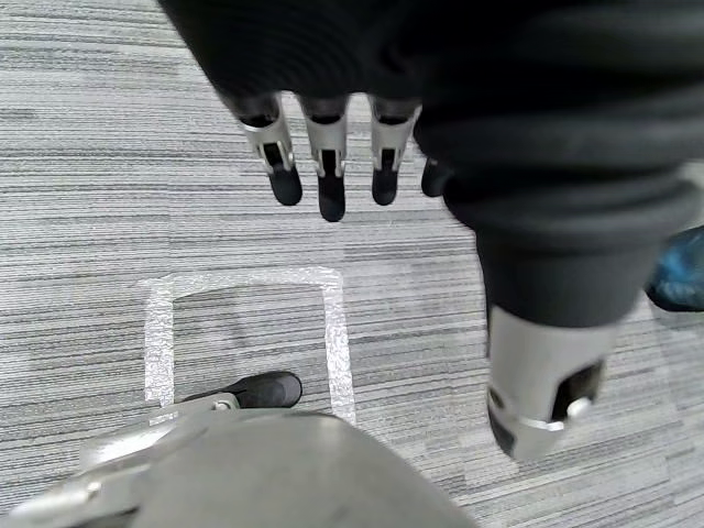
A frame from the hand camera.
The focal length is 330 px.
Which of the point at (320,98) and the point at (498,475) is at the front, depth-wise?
point at (320,98)
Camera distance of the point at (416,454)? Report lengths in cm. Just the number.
56.8
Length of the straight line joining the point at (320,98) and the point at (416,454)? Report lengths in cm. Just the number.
61.5
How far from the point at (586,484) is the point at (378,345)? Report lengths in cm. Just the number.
49.8
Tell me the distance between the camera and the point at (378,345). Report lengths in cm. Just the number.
58.6
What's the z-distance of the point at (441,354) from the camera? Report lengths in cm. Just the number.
61.3
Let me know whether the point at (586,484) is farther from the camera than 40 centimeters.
yes
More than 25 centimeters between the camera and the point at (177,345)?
yes
